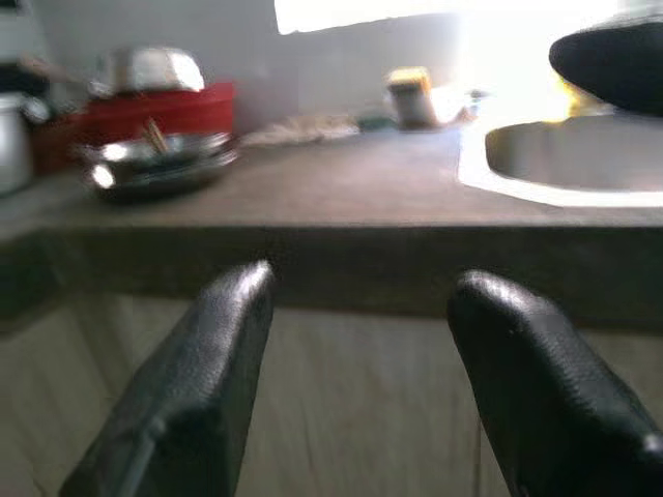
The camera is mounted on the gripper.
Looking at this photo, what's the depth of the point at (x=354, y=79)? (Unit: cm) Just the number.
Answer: 85.8
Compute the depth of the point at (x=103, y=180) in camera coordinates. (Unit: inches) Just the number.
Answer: 18.1
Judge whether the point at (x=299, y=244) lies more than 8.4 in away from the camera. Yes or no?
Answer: yes
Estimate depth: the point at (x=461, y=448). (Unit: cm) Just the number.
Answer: 44.0
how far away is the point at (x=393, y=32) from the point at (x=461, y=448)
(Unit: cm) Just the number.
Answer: 73.2
